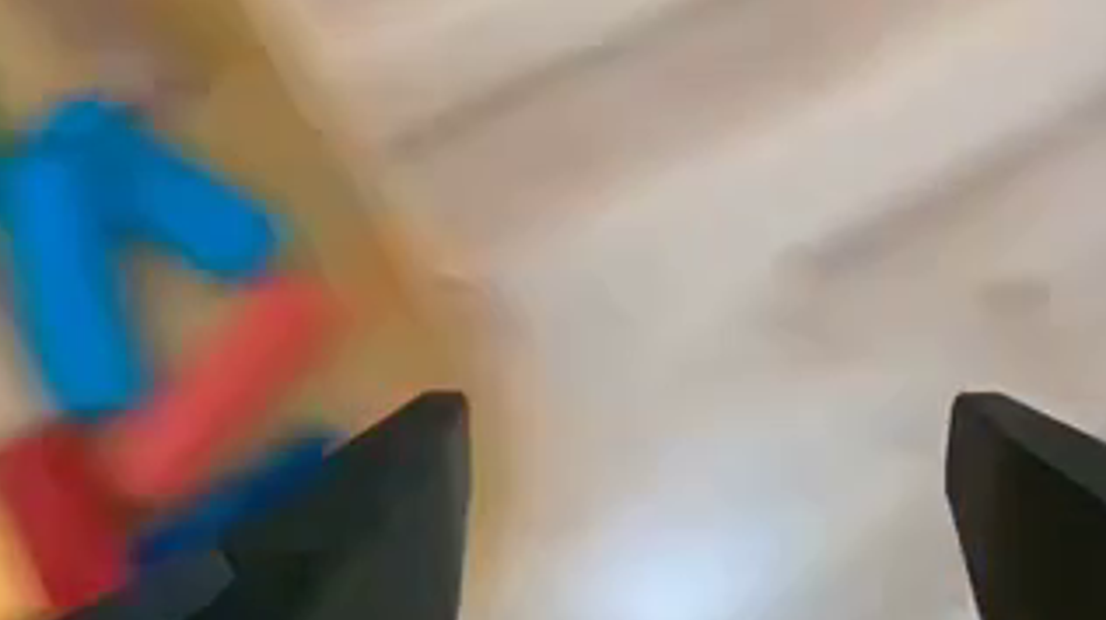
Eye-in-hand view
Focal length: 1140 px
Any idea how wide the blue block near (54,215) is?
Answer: Somewhere near 2.8 cm.
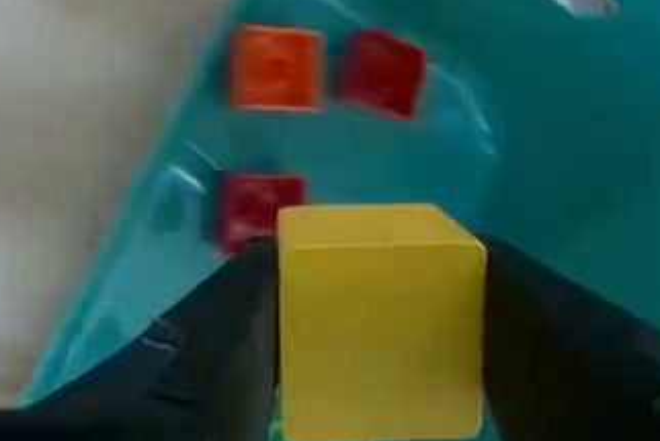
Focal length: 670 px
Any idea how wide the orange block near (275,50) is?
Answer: Somewhere near 3.5 cm.
